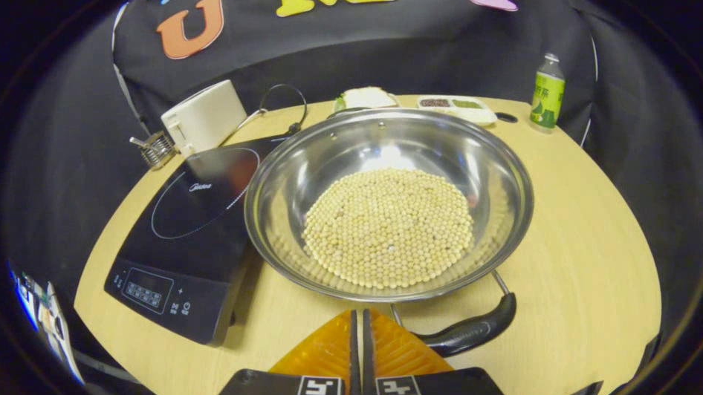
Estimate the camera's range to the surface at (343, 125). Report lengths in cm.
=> It's 30.4 centimeters away.
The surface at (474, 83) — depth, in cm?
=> Somewhere near 60.5 centimeters.
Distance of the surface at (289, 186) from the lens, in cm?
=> Looks like 27.0 centimeters.
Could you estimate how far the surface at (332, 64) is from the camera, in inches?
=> Roughly 24.2 inches from the viewpoint.
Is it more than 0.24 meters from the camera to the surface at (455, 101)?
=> yes
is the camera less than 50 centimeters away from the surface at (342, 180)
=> yes
